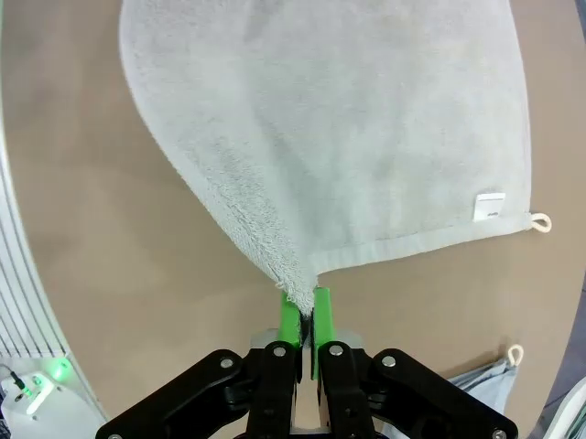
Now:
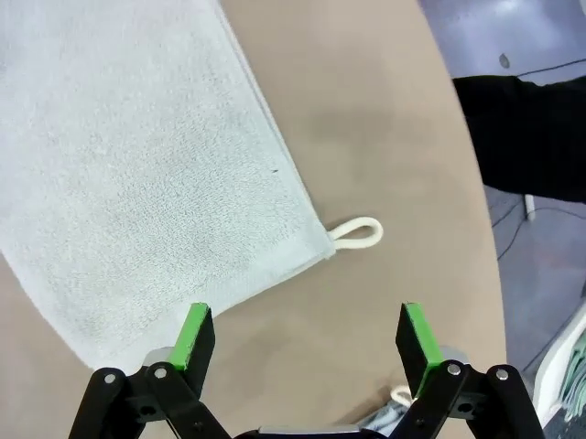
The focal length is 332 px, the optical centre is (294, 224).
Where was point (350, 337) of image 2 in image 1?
[510, 291]
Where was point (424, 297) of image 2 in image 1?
[549, 283]
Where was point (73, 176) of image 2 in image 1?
[426, 108]
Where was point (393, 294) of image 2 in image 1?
[538, 272]
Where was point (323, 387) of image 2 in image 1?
[481, 325]
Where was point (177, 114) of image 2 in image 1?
[492, 107]
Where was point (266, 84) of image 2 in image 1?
[532, 115]
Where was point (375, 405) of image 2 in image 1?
[491, 359]
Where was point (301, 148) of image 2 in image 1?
[535, 159]
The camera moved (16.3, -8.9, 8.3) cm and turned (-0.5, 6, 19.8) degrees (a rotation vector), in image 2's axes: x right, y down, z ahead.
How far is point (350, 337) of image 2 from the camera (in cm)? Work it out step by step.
In image 1: (510, 291)
Lens distortion: too large to triangulate
Depth by eye ~ 22.8 cm
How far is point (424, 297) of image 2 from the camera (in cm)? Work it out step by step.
In image 1: (549, 283)
Lens distortion: too large to triangulate
Depth by eye ~ 24.2 cm
